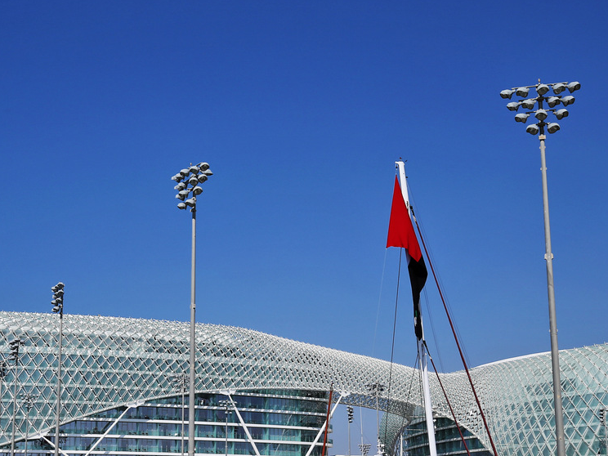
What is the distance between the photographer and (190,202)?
3573 centimetres

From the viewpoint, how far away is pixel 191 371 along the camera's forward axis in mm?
31931

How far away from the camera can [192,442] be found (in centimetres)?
3064

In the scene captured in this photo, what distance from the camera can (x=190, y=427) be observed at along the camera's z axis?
31129 millimetres

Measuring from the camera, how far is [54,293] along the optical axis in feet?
168

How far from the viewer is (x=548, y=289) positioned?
26.3 metres

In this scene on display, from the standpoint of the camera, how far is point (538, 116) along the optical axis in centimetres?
2754
